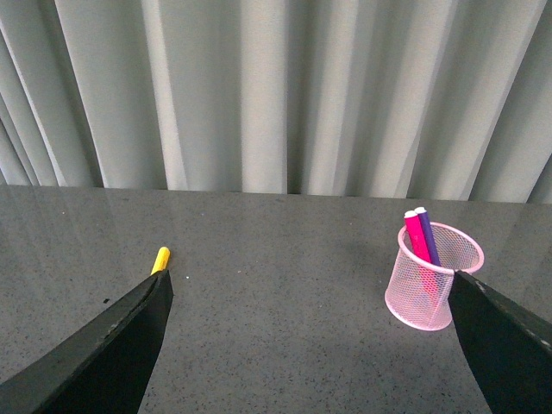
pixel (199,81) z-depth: 570 mm
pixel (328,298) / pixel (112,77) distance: 490 mm
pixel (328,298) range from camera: 434 mm
